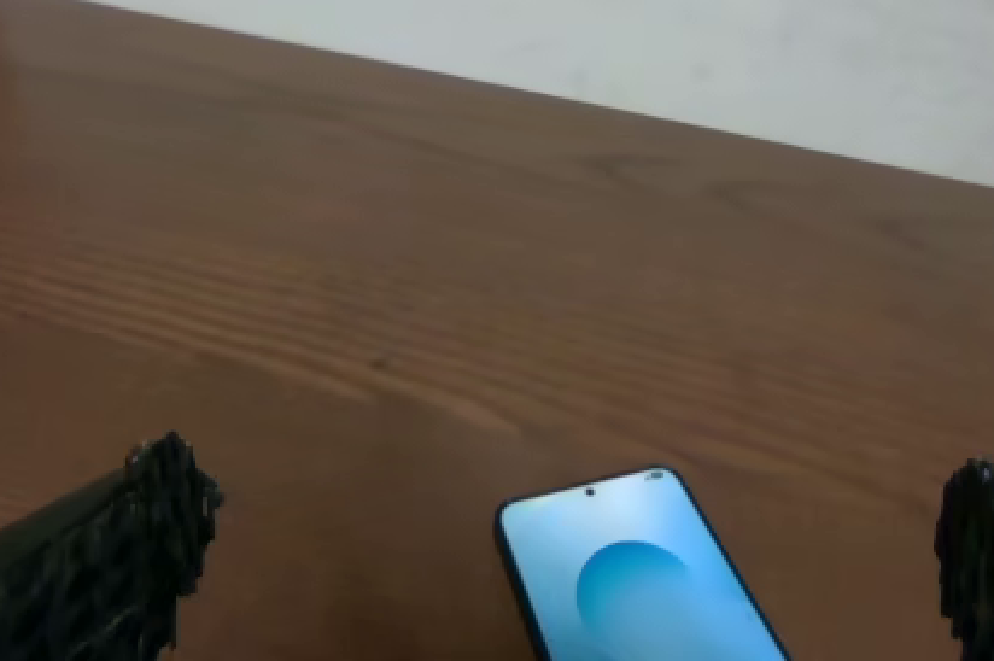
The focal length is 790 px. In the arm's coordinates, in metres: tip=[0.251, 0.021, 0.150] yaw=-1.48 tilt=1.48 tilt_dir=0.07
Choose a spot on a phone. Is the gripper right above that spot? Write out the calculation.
Phone: at (638, 570)
Where the gripper would land: below the picture
Gap right in the picture: about 0.049 m
Gap up in the picture: about 0.102 m
Picture right, in the arm's axes = (cos(yaw), sin(yaw)) = (cos(-1.48), sin(-1.48)) = (0.091, -0.996)
Picture up, in the arm's axes = (-sin(yaw), cos(yaw)) = (0.996, 0.091)
Move = gap right * picture right + gap up * picture up = 0.049 * (0.091, -0.996) + 0.102 * (0.996, 0.091) = (0.106, -0.040) m
Goal = tip + move = (0.251, 0.021) + (0.106, -0.040) = (0.357, -0.019) m
Length of the move = sqrt(0.106^2 + (-0.040)^2) = 0.113 m
Lined up (within 0.02 m)? 0.113 >= 0.02, so no
